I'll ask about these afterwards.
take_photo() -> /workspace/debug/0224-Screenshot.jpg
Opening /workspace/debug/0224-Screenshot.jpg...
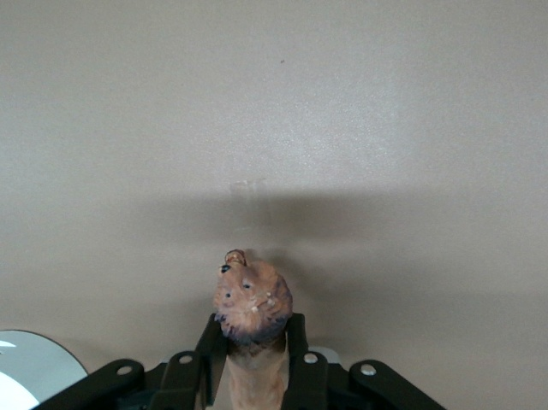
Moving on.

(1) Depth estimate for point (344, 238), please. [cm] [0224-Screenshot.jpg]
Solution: approximately 20.2 cm
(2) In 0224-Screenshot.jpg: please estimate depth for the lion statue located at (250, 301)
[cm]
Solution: approximately 14.2 cm
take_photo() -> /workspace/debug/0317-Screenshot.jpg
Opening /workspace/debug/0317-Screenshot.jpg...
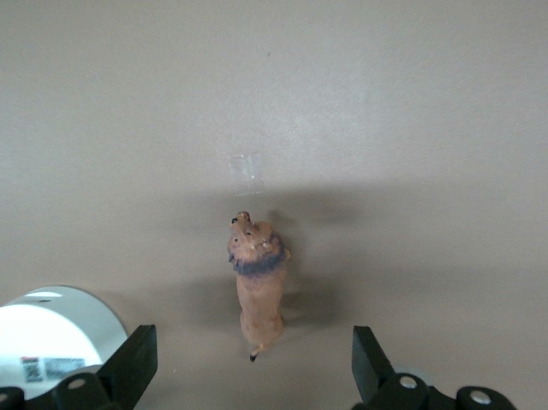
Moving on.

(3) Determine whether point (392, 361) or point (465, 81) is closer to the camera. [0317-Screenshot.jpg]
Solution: point (465, 81)
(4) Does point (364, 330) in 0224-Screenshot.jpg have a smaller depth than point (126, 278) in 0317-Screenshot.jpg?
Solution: yes
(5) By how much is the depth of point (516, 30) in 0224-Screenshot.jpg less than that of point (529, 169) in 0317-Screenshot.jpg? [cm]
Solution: 5.0 cm
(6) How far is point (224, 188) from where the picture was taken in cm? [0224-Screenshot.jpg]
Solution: approximately 20.4 cm
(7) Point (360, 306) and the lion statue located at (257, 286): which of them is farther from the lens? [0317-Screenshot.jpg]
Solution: point (360, 306)
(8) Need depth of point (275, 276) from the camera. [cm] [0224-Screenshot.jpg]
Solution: approximately 15.3 cm
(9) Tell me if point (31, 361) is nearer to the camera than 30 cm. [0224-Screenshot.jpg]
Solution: yes
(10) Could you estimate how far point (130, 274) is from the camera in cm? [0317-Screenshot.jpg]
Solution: approximately 26.9 cm
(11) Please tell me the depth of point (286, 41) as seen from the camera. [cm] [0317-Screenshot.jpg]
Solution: approximately 23.0 cm
